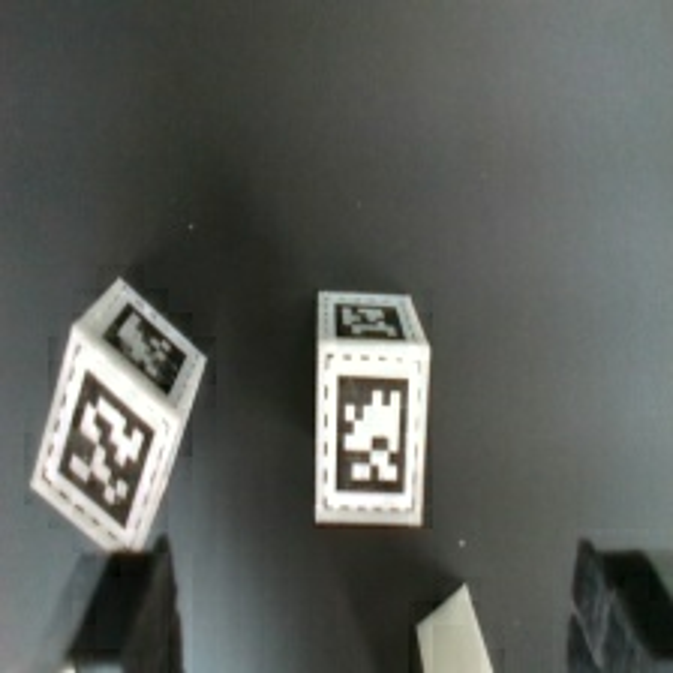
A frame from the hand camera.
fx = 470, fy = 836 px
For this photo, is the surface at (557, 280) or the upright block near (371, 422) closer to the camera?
upright block near (371, 422)
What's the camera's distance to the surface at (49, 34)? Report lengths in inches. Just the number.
5.5
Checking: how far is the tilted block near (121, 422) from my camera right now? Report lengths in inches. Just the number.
5.1
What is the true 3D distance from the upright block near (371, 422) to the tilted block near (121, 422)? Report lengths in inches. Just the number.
2.7
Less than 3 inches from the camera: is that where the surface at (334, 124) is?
no
